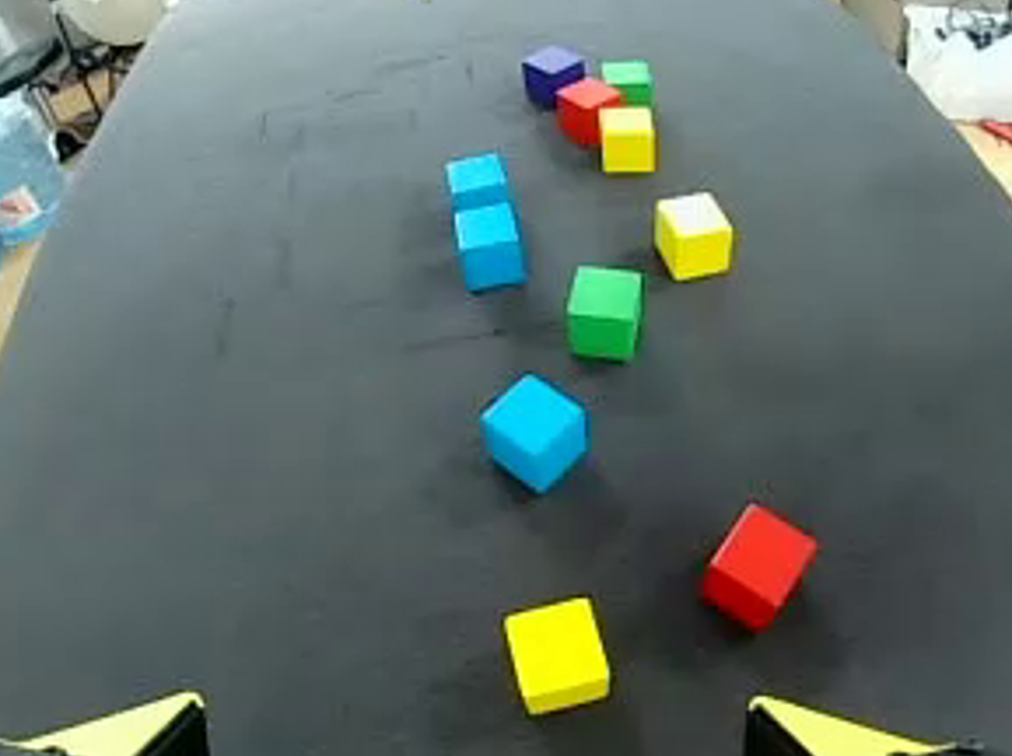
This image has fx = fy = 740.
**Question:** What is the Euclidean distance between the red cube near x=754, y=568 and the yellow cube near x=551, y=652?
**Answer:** Roughly 7.8 cm

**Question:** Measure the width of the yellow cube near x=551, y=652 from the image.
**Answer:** Roughly 3.1 cm

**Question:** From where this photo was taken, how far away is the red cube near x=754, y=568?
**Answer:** Roughly 24.6 cm

